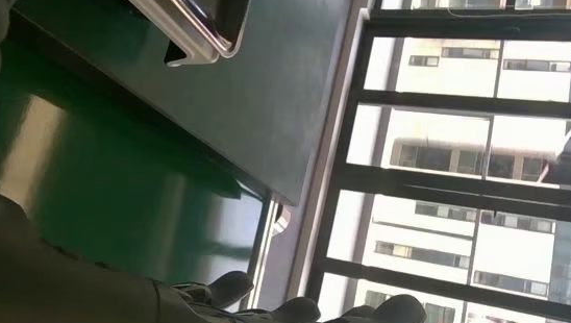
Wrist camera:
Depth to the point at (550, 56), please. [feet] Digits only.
7.7
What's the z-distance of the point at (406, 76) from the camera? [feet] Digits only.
8.7
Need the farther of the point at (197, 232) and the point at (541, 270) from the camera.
point at (541, 270)
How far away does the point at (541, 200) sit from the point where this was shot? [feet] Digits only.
7.0
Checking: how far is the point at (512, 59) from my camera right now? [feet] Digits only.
7.9
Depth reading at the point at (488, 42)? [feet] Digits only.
8.3
